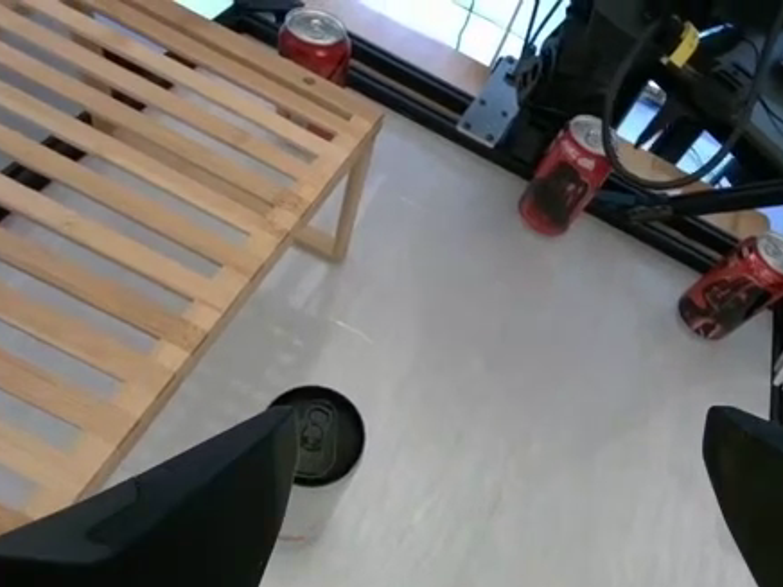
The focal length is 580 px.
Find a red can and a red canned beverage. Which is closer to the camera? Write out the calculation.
Red can: pixel (315, 43), depth ≈ 50.9 cm
Red canned beverage: pixel (573, 169), depth ≈ 57.0 cm
Depths: 50.9 < 57.0
Closer to the camera: red can
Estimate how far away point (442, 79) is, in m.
0.713
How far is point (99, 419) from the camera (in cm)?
25.5
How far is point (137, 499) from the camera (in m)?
0.069
